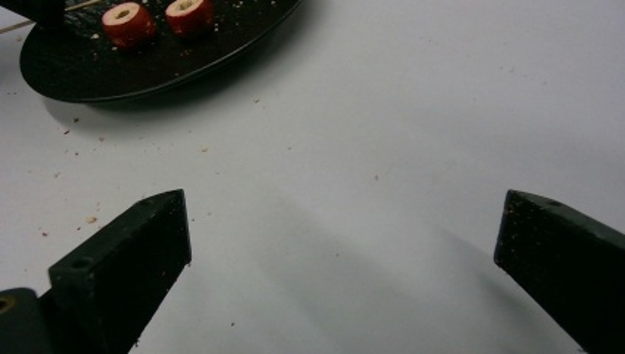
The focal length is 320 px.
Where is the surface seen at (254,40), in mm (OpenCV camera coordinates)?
(-30, -71, 167)

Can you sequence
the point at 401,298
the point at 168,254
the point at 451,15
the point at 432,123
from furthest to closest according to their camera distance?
the point at 451,15, the point at 432,123, the point at 401,298, the point at 168,254

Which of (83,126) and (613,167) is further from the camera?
(83,126)

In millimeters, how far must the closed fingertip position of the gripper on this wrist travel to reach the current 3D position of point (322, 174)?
30

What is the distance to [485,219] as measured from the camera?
0.381 ft

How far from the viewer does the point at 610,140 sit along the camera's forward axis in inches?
4.88

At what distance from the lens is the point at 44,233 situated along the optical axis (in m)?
0.15

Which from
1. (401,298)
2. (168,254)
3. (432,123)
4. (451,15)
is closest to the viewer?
(168,254)

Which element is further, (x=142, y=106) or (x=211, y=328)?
(x=142, y=106)

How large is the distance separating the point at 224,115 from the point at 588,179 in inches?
6.45

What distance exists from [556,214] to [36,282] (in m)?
0.18

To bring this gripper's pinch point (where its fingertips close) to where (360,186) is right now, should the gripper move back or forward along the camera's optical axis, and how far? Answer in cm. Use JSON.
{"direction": "forward", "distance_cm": 2.1}

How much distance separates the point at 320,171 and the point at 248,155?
3.8 centimetres

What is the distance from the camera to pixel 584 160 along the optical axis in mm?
121

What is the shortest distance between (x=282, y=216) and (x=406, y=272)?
0.05 metres

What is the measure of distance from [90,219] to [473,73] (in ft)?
0.65

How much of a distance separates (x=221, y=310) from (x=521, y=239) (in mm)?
98

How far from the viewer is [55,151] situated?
184mm

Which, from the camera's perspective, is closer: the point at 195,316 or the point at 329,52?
the point at 195,316

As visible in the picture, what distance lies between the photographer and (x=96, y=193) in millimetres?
160

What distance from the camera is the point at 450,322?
0.327 feet

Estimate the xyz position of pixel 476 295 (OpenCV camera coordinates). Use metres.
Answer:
(0.053, 0.038, 0.103)

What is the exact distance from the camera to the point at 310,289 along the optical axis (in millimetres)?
114

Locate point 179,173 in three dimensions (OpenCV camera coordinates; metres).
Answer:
(-0.065, -0.002, 0.157)

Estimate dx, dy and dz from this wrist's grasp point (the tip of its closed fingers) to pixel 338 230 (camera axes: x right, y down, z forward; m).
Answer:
(0.001, 0.014, 0.012)

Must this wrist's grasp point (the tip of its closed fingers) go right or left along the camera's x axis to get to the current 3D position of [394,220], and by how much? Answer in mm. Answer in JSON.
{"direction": "right", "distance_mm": 23}

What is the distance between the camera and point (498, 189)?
0.12 meters
